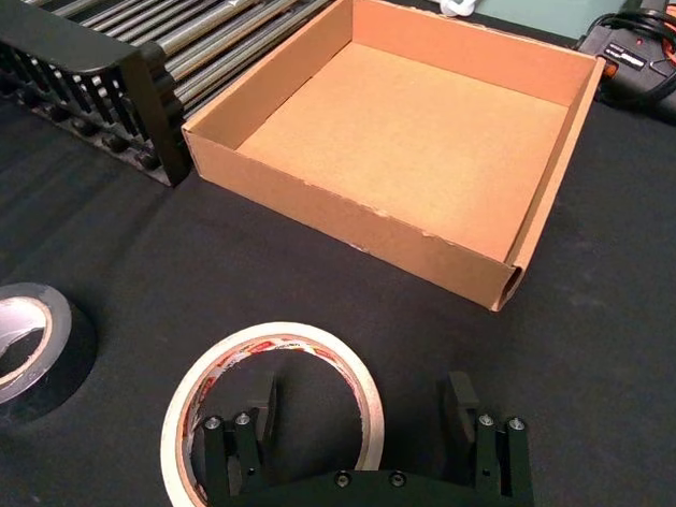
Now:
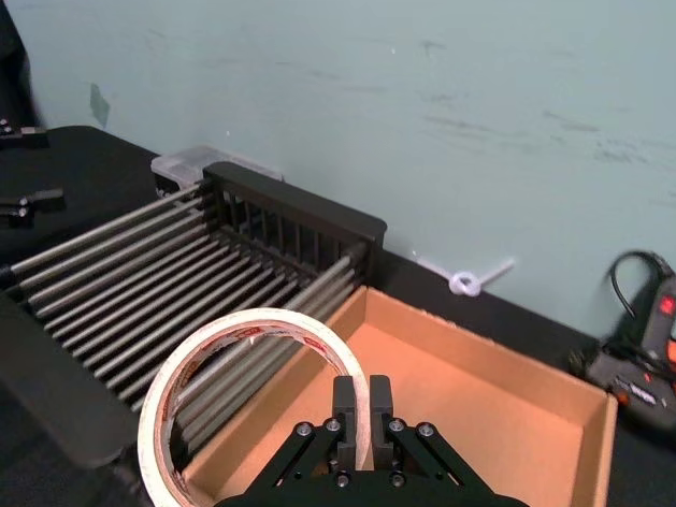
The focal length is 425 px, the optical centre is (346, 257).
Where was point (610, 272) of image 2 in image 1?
out of view
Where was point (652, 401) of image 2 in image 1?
[640, 64]
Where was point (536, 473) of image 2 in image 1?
[521, 138]
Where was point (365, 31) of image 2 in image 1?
out of view
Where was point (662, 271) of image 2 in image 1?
out of view
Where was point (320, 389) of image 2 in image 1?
[311, 91]
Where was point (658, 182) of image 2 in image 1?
out of view
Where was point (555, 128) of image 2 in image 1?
out of view
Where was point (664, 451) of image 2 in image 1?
[644, 119]
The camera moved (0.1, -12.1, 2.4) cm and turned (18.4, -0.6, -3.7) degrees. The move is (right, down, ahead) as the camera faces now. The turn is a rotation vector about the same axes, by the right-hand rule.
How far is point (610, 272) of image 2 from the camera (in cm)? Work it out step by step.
Match in image 1: out of view, so can't triangulate
Estimated depth ≈ 34.1 cm
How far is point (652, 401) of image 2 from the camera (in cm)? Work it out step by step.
Match in image 1: (640, 64)
Lens distortion: small
With the camera's turn undone = (640, 64) rotated by (-18.4, 0.6, 3.7) degrees = (630, 229)
Parallax in y = 229 - 401 = -172 px
Pixels from centre = 229 - 257 = -28 px
Depth = (focal length · move down - pixels from centre · move ahead) / parallax = (425 · (-12.1) - (-28) · 2.4) / (-172) = (-5142.5 - (-67.2)) / (-172) = -5075.3 / (-172) = 29.5 cm
